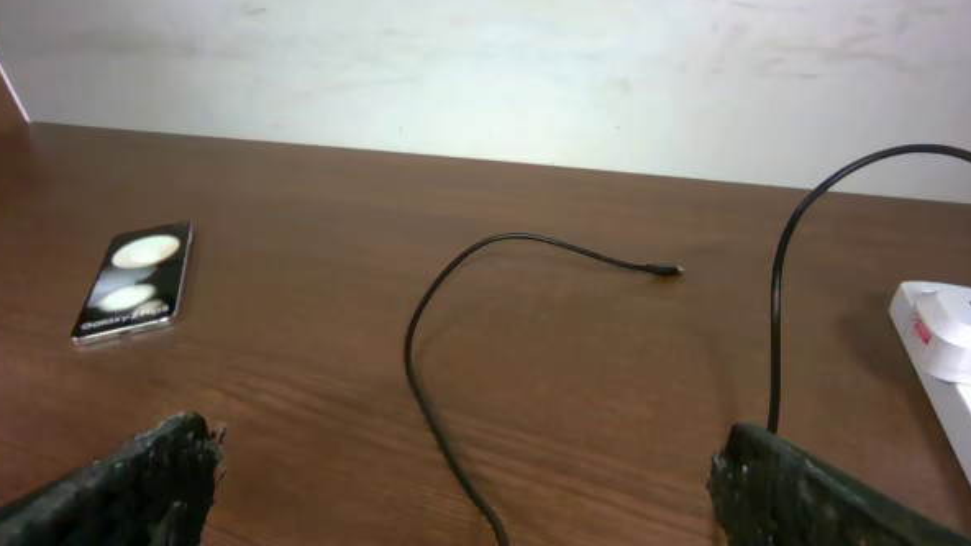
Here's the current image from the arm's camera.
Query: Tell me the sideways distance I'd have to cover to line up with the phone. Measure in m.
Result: left by 0.276 m
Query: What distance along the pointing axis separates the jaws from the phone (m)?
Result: 0.309 m
